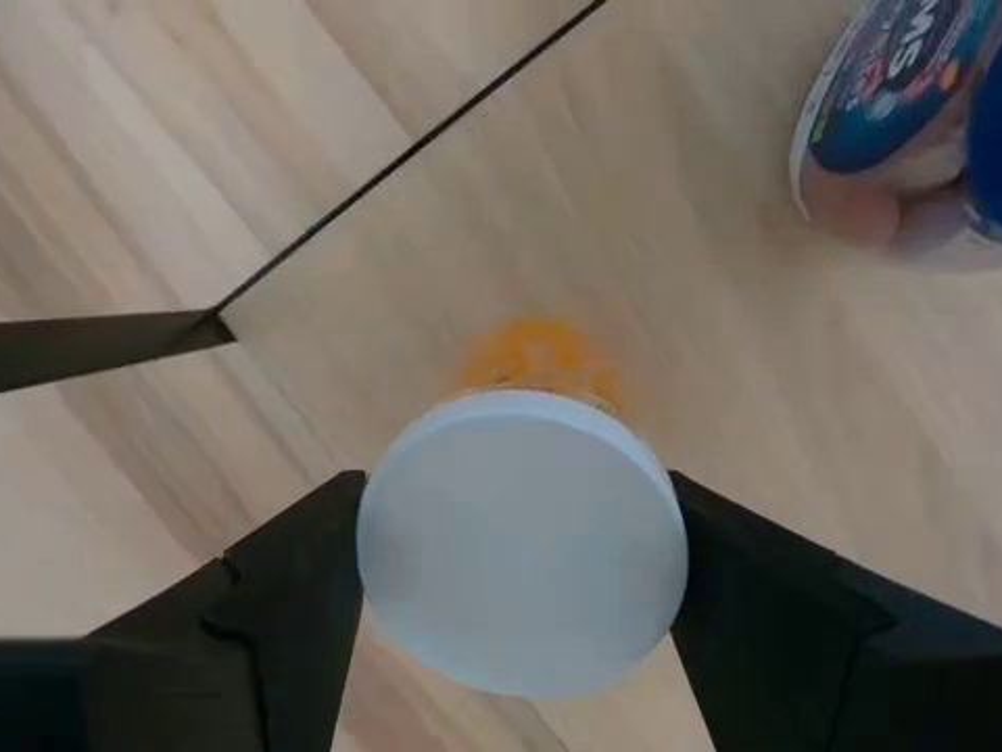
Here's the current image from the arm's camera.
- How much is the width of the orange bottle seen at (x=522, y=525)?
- about 4.4 cm
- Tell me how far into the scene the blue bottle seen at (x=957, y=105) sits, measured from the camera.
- about 10.0 cm
